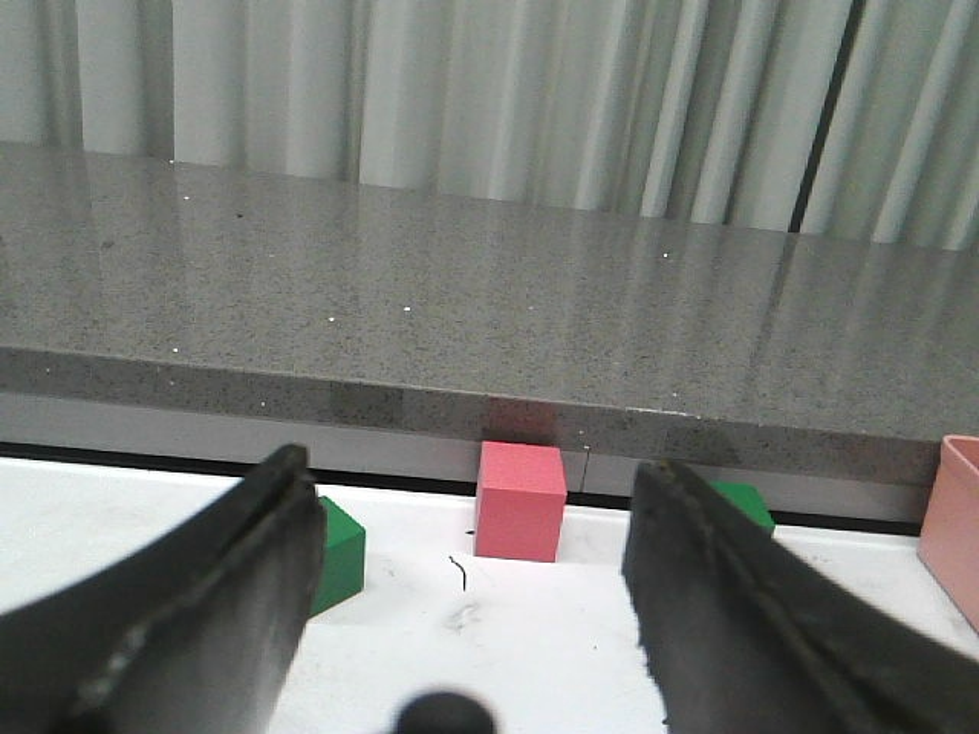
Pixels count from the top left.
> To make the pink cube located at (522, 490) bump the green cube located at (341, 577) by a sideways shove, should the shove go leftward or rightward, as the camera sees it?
Leftward
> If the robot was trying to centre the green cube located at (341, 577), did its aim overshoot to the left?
No
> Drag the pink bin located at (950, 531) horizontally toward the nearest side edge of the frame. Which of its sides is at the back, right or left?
Left
